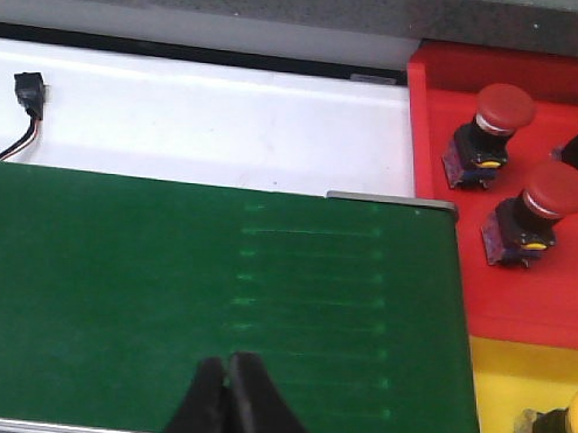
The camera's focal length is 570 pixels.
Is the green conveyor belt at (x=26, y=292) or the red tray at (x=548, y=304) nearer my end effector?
The green conveyor belt.

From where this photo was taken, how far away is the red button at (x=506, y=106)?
Roughly 37.2 cm.

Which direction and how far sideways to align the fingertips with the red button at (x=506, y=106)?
17.4 cm right.

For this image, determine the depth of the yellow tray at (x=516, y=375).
Roughly 35.9 cm.

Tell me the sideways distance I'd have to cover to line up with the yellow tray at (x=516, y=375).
17.5 cm right.

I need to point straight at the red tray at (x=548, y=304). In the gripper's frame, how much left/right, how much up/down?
20.9 cm right, 10.1 cm down.

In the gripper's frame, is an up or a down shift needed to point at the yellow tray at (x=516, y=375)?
Down.

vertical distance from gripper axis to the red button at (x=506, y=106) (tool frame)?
2.3 cm up.

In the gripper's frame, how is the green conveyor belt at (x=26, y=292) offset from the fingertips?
10.9 cm left, 5.9 cm down, 17.6 cm forward.

